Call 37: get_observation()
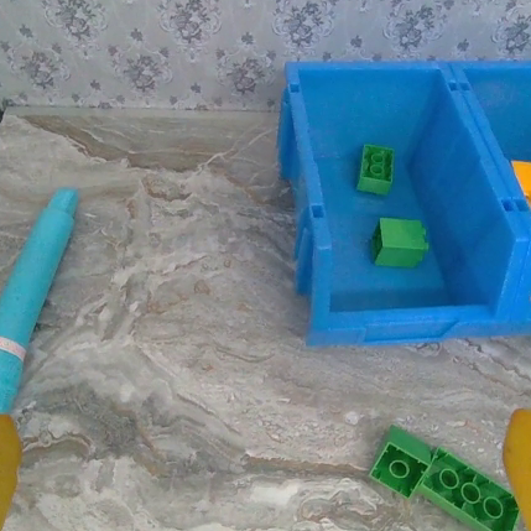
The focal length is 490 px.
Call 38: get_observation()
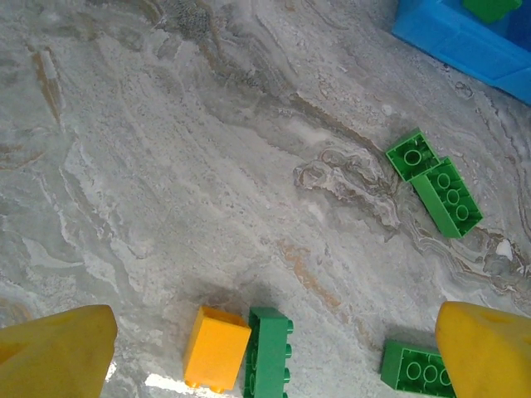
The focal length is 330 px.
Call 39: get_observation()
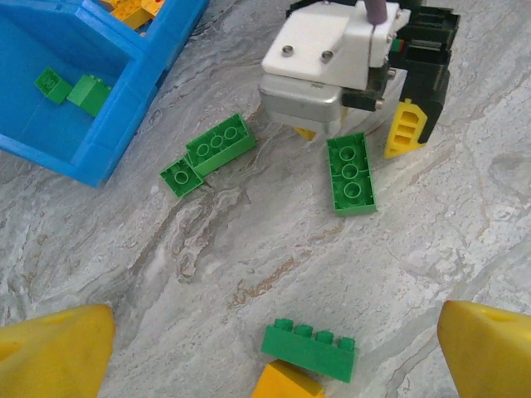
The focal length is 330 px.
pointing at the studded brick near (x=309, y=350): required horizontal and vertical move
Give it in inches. right 1.0 in / down 4.6 in
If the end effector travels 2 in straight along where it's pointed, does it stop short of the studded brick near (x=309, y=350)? yes
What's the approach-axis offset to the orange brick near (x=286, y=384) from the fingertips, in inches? 2.9 in
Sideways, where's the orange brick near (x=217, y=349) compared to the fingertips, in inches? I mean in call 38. left 1.4 in
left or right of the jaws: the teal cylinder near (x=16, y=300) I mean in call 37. left
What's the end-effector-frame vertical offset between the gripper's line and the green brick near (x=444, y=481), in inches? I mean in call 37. down 8.7 in
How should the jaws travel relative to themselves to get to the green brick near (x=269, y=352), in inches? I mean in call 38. left 0.1 in / down 4.2 in / forward 3.0 in
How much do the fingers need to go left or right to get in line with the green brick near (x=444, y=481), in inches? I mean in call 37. right 5.3 in
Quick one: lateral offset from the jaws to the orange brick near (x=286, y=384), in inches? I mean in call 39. right 0.4 in
